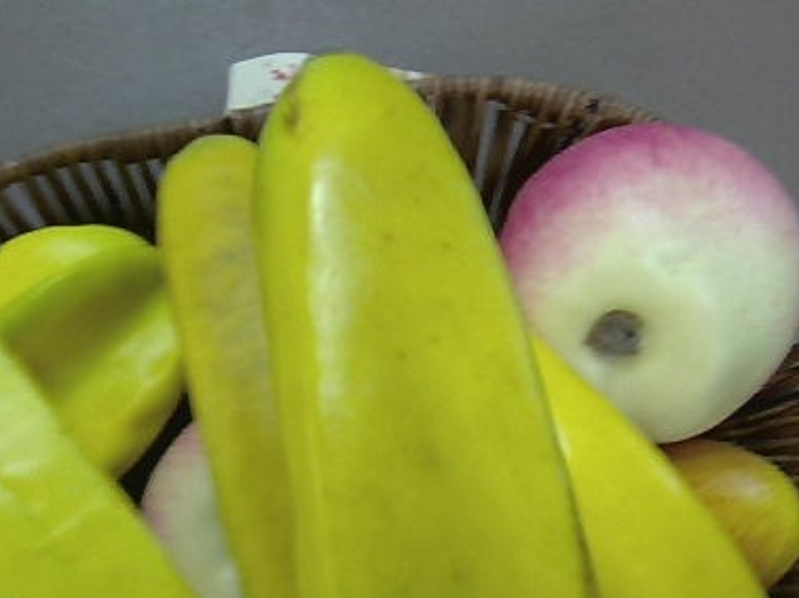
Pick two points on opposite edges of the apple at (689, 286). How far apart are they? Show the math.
Physical size ~ 7.8 cm
Endpoints: (551, 157), (777, 368)
Size in pixels = sqrt((777 - 551)**2 + (368 - 157)**2) = 309 px
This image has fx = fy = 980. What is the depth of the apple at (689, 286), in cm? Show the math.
Distance = focal length * physical size / size in pixels = 980 * 7.8 / 309 = 24.7 cm
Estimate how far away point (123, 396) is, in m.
0.243
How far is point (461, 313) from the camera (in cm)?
13.2
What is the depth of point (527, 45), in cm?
33.1
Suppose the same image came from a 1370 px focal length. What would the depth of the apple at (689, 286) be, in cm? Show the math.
Distance = focal length * physical size / size in pixels = 1370 * 7.8 / 309 = 34.6 cm
